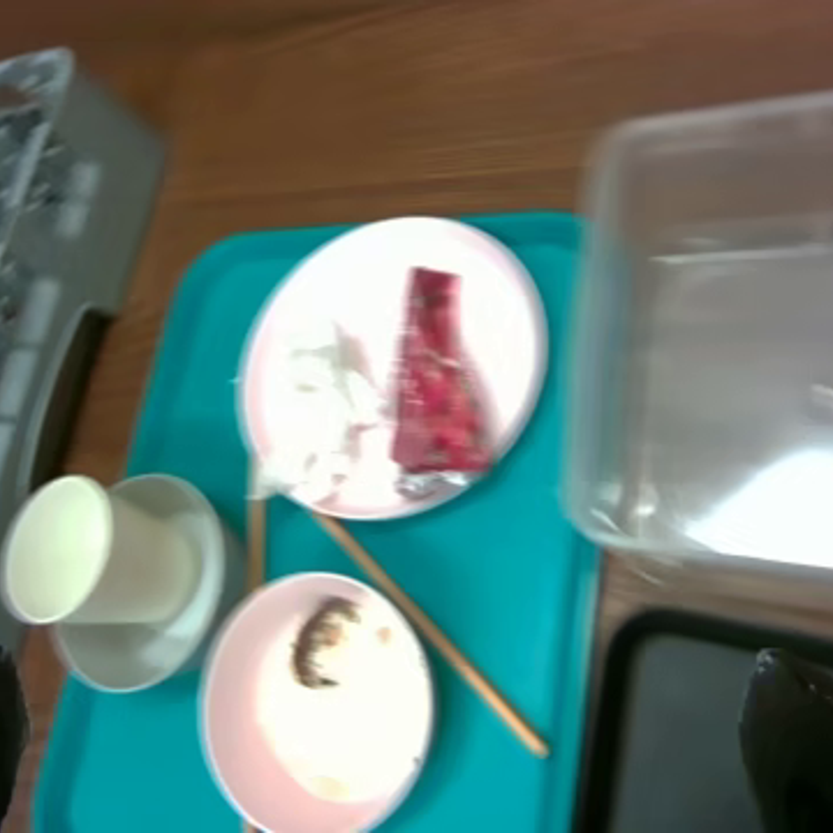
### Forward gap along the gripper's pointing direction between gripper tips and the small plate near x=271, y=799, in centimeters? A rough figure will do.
18 cm along the approach axis.

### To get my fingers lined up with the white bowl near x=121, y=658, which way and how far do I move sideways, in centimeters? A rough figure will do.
15 cm to the left, roughly.

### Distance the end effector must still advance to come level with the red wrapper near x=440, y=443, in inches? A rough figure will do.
11 in.

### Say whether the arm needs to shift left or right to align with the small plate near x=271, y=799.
That's left.

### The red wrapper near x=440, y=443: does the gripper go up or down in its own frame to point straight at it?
Shift down.

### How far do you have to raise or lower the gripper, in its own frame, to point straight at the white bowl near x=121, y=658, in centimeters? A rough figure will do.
Move 24 cm down.

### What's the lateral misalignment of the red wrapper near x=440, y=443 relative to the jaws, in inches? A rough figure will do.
It comes to 1 in to the right.

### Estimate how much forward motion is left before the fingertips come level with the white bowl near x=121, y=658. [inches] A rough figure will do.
About 10 in.

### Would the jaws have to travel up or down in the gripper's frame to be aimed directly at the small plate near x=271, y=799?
You'd move down.

